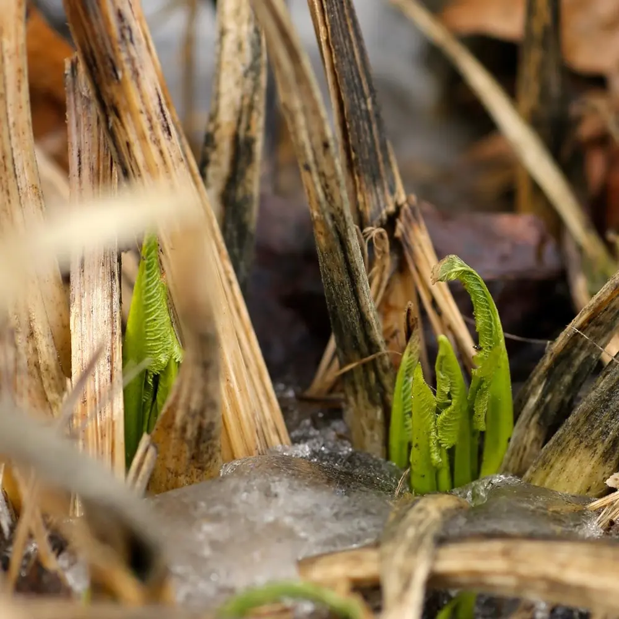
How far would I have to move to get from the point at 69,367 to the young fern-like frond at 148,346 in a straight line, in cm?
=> approximately 2.0 cm
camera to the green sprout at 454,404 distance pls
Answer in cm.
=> approximately 20.0 cm
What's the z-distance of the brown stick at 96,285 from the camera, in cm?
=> approximately 20.4 cm
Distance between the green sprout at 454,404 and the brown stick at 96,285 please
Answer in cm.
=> approximately 7.2 cm
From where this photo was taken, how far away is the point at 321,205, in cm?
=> approximately 20.2 cm
